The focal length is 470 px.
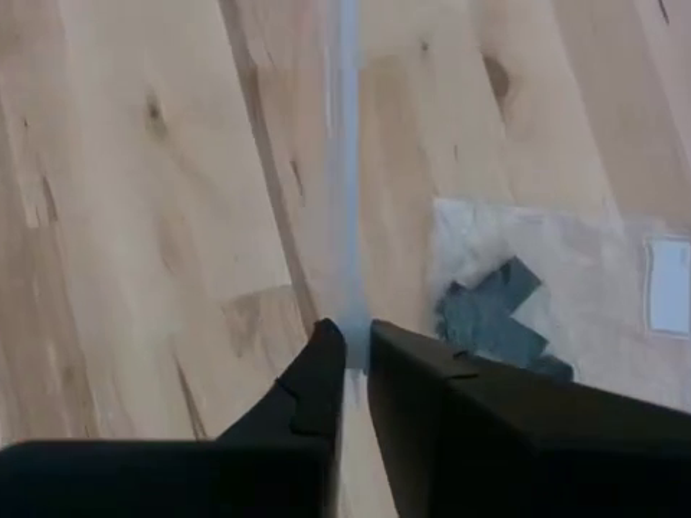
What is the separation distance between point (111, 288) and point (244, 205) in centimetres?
8.5

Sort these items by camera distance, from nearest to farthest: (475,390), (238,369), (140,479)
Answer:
(140,479), (475,390), (238,369)

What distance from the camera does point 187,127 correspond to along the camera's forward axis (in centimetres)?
25.0

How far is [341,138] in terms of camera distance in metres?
0.25

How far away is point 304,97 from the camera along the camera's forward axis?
0.25 m

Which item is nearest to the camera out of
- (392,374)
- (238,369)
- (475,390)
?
(475,390)

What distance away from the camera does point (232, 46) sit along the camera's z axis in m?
0.25

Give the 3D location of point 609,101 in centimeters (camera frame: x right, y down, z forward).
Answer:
(14.1, -8.4, 26.3)

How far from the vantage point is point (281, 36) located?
256 mm

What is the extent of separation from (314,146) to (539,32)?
13.7 cm

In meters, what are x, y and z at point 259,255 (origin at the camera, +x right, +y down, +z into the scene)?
(-0.046, -0.002, 0.247)

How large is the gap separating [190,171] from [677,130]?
10.29 inches

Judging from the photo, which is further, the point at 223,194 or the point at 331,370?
the point at 223,194

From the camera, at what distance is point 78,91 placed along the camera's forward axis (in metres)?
0.25

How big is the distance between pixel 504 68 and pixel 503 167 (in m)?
0.06

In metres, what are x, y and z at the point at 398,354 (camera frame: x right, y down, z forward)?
(0.009, 0.017, 0.085)

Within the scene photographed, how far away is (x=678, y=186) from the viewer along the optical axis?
26.1cm

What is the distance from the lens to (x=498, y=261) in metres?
0.25

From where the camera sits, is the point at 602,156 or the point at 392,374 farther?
the point at 602,156

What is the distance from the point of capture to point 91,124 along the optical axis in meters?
0.25

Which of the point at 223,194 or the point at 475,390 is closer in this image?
the point at 475,390

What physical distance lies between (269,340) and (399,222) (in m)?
0.09

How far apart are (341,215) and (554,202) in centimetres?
11.3
